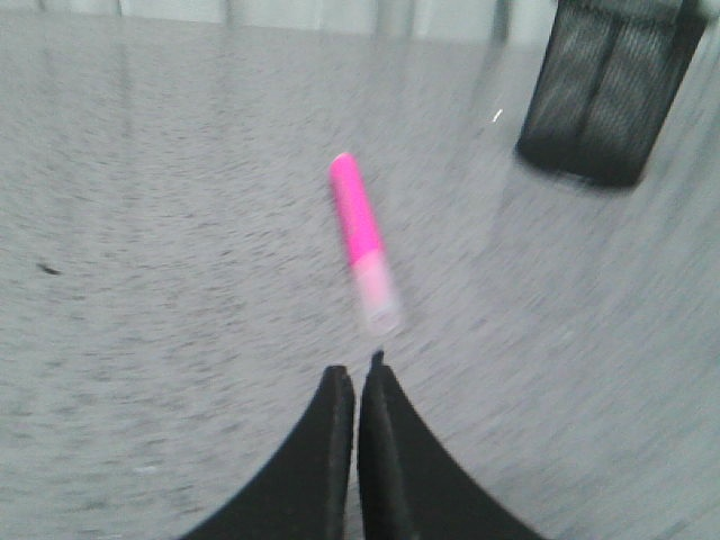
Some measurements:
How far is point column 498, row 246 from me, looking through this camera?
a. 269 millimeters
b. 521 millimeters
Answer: a. 269 millimeters
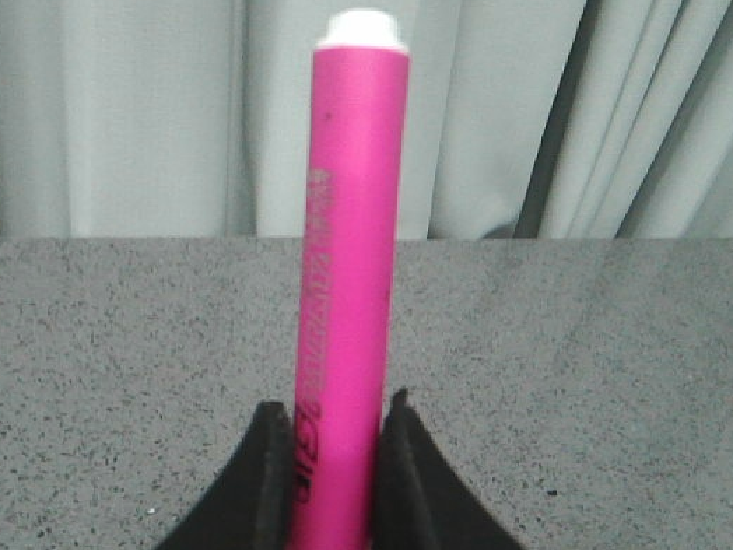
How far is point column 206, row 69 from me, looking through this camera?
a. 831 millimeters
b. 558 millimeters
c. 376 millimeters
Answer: c. 376 millimeters
